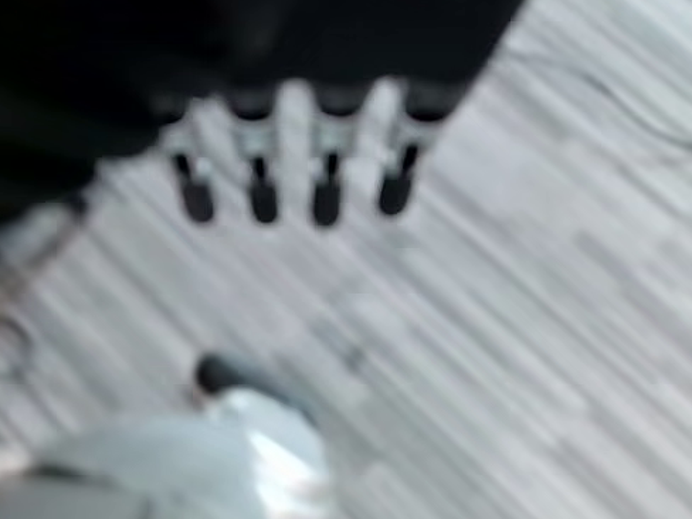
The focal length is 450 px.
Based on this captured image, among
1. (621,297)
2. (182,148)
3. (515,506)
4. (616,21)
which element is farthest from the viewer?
(616,21)

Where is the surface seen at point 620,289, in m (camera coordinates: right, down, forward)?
(0.405, 0.047, 0.705)

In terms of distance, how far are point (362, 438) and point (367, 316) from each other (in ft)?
0.58

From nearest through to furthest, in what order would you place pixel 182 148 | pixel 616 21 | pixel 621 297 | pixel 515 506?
pixel 182 148
pixel 515 506
pixel 621 297
pixel 616 21

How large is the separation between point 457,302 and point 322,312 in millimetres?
204

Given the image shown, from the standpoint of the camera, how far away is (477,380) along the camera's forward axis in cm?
66.1

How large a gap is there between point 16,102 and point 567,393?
28.59 inches

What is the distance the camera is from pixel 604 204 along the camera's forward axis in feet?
2.43

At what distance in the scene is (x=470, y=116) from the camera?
77.7 cm

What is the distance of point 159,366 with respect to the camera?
2.134 feet

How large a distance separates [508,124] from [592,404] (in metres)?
0.45

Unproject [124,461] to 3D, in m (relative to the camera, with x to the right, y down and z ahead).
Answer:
(-0.084, 0.077, 0.160)

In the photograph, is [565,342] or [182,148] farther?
[565,342]

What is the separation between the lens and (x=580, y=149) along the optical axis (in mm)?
767

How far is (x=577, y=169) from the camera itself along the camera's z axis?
75.7cm

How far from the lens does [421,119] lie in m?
0.12

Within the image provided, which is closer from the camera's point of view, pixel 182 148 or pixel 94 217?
pixel 182 148

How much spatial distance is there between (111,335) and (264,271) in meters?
0.26

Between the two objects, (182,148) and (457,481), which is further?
(457,481)

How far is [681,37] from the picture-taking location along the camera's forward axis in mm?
836

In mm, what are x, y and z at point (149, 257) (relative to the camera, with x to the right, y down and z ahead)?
(-313, -4, 692)

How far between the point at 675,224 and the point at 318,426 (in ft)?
2.04

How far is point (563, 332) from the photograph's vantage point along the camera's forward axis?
685 mm
